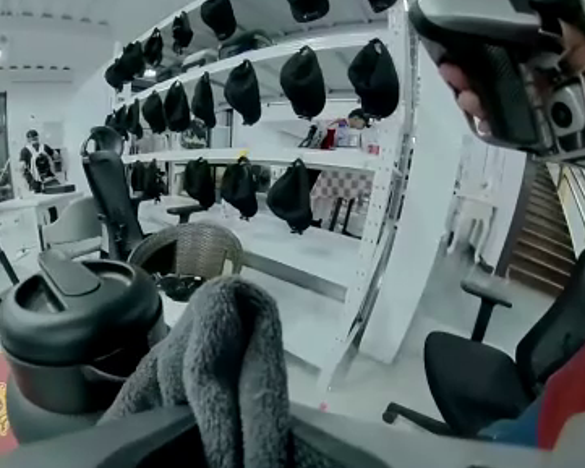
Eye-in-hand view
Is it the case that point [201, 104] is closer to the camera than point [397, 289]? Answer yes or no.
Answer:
yes
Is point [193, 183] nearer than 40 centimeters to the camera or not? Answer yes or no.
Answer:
no
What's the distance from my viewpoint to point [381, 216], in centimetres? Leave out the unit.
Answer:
83.9
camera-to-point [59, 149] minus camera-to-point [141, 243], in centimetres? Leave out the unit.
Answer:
198.8
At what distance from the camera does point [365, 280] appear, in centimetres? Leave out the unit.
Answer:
90.5
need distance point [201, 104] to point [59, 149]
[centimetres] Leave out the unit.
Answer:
414.3
